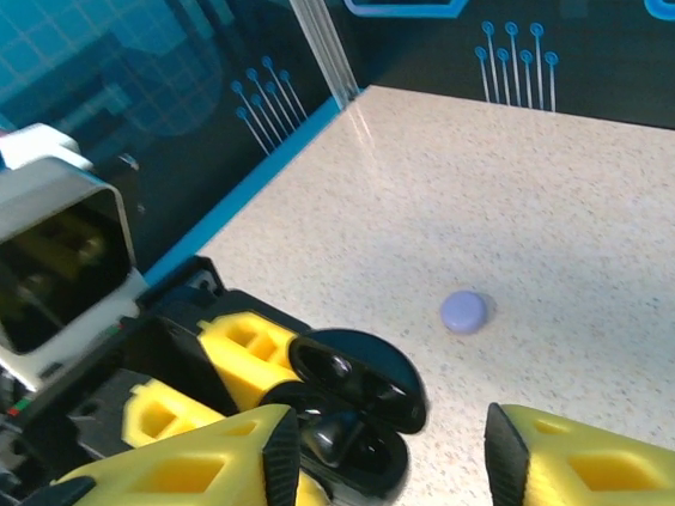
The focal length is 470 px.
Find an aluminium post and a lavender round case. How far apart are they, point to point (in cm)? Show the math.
Aluminium post: pixel (317, 26), depth ≈ 84.5 cm
Lavender round case: pixel (464, 312), depth ≈ 49.9 cm
Offset across the image ≈ 51.7 cm
Depth offset = 84.5 - 49.9 = 34.6 cm
Total distance = sqrt(offset across the image^2 + depth offset^2) = sqrt(51.7^2 + 34.6^2) = 62.2 cm
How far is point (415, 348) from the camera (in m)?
0.51
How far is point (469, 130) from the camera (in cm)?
72.4
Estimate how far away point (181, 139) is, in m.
0.75
